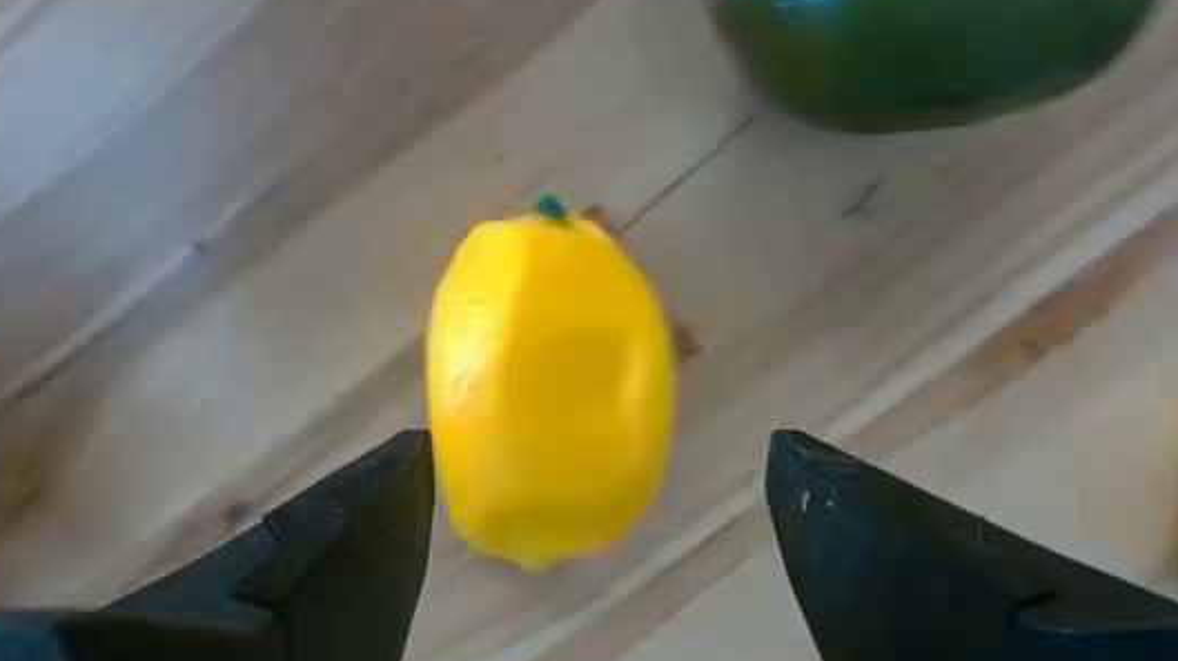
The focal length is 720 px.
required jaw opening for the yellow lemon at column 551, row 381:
4.5cm
